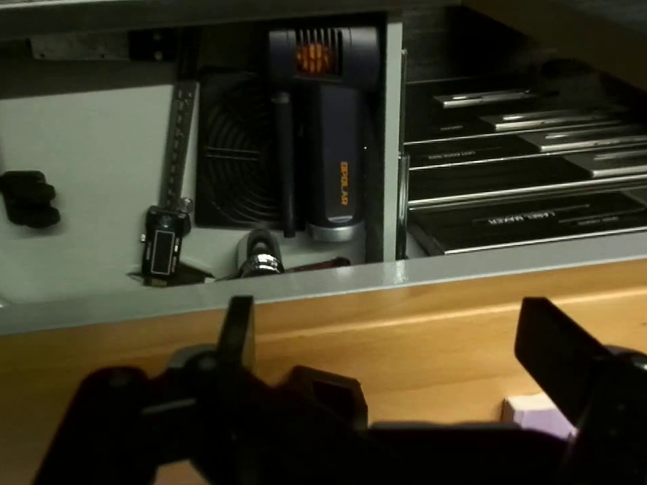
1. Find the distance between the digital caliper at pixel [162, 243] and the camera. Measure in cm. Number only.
40.3
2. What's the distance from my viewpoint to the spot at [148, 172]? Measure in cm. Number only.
38.8
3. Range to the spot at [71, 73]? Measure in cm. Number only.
34.6
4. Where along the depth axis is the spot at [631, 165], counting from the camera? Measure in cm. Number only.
51.2
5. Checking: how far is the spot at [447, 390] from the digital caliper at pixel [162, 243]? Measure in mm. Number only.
246
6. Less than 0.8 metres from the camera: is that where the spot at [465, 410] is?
yes
